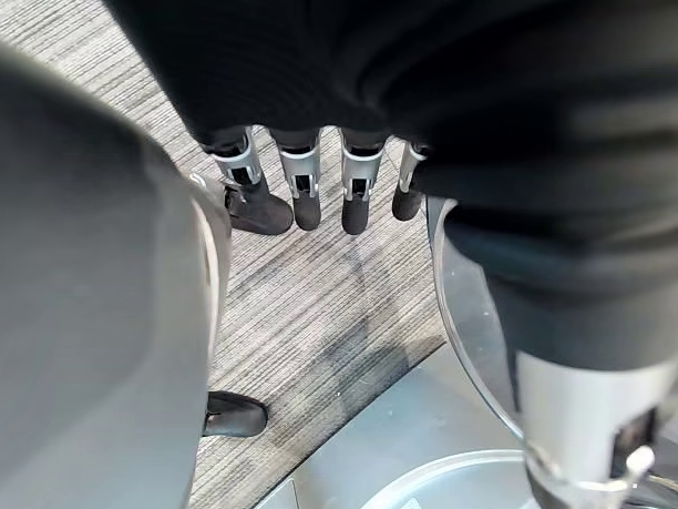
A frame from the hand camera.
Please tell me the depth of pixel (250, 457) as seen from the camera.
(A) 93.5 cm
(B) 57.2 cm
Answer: B
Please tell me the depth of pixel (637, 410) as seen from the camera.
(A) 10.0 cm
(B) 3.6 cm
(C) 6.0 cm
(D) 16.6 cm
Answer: C
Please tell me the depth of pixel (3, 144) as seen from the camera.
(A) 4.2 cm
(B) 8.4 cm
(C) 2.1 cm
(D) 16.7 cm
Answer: B
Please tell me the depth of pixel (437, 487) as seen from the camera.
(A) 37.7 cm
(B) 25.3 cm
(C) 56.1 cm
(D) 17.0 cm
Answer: A
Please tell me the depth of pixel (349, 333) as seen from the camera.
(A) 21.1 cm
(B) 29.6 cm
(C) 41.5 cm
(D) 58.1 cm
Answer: D
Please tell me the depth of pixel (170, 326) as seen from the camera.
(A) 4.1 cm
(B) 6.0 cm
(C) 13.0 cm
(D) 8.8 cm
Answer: C
